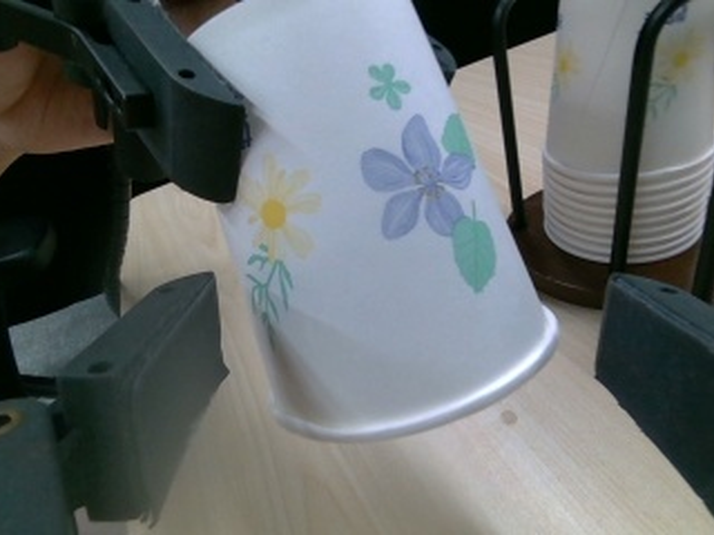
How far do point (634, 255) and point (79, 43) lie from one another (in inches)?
8.70

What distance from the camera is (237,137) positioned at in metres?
0.09

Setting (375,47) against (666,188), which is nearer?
(375,47)

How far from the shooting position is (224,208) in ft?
0.33

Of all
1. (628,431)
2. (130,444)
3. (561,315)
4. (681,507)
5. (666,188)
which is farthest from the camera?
(561,315)

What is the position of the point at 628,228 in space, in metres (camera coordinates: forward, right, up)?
(0.195, 0.111, 0.016)

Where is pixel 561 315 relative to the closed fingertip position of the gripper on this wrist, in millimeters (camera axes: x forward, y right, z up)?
(110, 84, -16)

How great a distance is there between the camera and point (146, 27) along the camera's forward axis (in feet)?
0.29

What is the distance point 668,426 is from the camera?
77 millimetres

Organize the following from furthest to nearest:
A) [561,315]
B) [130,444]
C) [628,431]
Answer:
[561,315]
[628,431]
[130,444]

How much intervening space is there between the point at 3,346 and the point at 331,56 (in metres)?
0.41

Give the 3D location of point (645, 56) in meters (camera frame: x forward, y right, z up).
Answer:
(0.157, 0.095, 0.070)

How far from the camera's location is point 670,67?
6.89 inches

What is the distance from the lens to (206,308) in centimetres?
8.8

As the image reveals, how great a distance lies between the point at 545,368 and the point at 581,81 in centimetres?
11.8

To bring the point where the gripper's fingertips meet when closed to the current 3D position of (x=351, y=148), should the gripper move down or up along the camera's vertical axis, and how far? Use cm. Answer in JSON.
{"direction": "up", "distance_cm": 2.8}

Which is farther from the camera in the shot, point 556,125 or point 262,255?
point 556,125

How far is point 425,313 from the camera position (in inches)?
3.57

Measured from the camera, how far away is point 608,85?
0.19 m

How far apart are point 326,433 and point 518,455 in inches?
4.21

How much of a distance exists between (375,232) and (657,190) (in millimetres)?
163

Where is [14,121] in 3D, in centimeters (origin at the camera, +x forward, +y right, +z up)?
(20.9, -14.7, 6.3)

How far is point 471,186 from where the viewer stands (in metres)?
0.10

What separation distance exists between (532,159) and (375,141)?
0.29 m

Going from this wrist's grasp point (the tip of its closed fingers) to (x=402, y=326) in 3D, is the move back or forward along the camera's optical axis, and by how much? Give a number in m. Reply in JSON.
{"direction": "back", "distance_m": 0.022}

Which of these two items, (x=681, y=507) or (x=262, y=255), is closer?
(x=262, y=255)

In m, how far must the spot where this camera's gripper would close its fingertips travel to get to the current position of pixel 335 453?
0.11
